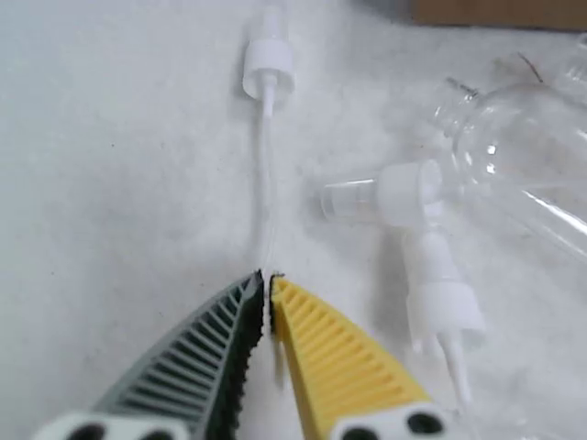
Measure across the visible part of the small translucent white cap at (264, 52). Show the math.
Physical span ≈ 2.1 cm
Edges: (246, 52), (292, 52)
Span in pixels = 292 − 246 = 46 px
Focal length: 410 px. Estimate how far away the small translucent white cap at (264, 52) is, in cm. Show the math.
Depth = focal length × physical span / span in pixels = 410 × 2.1 / 46 = 18.7 cm
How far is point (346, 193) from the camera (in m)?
0.162
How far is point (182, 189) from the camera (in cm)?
18.9
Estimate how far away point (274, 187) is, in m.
0.179
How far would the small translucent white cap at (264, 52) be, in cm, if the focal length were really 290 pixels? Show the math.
Depth = focal length × physical span / span in pixels = 290 × 2.1 / 46 = 13.2 cm
